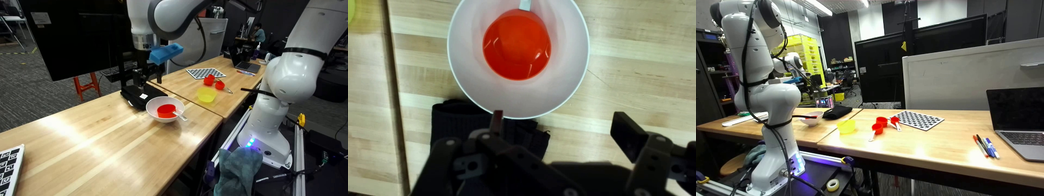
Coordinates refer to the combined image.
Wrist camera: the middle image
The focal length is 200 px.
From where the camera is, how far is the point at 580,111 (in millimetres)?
337

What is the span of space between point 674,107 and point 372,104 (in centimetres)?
52.8

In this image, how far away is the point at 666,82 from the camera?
30.5 centimetres

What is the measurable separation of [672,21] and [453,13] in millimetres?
318

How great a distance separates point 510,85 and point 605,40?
0.159 metres

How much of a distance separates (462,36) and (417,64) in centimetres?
12.9

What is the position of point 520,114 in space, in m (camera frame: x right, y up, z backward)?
(-0.002, -0.022, -0.277)

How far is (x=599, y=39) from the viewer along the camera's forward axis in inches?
11.69

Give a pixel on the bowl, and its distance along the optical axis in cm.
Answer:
(522, 98), 30.7 cm

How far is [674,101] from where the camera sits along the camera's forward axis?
0.313 m

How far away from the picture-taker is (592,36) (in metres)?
0.297

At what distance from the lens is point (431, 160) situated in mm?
93

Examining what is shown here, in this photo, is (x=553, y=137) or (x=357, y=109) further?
(x=357, y=109)

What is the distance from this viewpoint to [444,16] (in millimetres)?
312

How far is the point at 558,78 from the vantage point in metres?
0.295

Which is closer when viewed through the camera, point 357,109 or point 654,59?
point 654,59

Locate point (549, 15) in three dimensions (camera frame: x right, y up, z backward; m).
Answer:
(0.039, 0.123, -0.296)

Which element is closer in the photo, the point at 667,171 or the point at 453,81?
the point at 667,171
